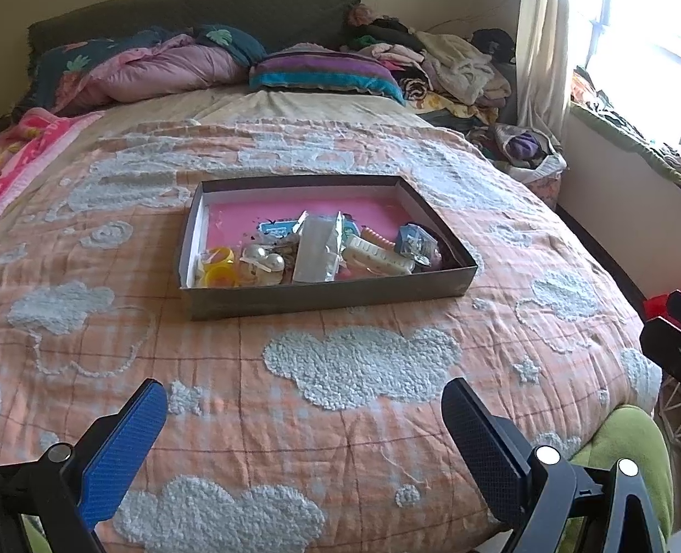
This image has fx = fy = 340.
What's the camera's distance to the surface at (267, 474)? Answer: Its depth is about 8.1in.
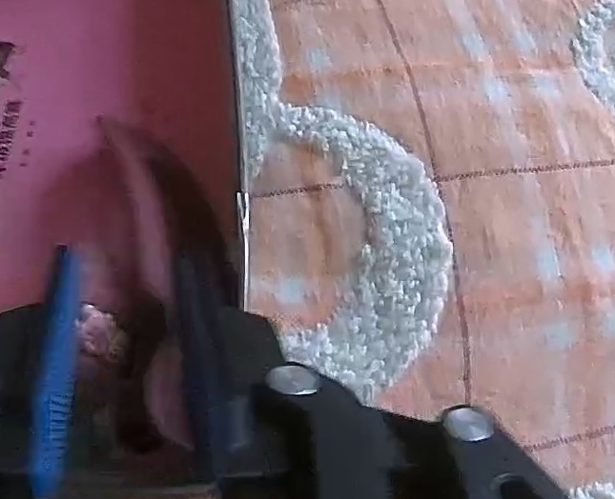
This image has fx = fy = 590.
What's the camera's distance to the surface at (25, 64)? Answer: Its depth is about 8.0in.
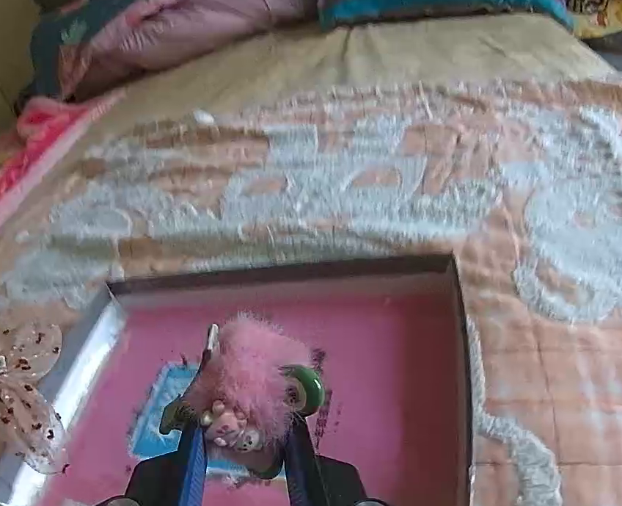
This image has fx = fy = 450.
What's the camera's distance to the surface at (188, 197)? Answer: Its depth is about 21.1in.
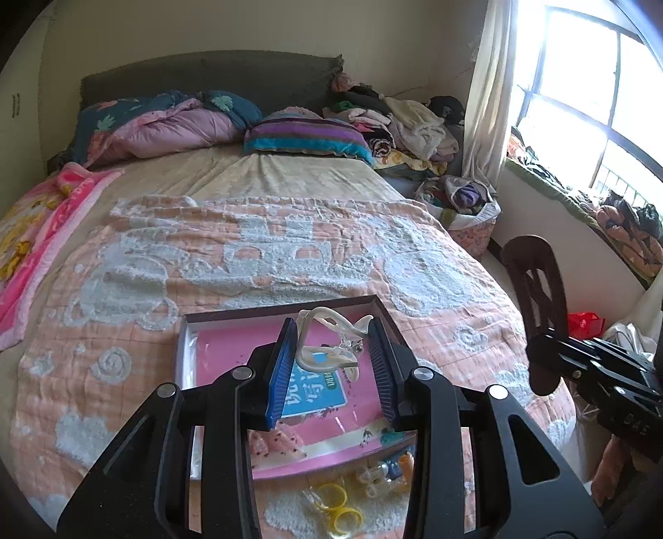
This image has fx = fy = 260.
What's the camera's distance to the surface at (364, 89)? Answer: Its depth is about 63.5in.
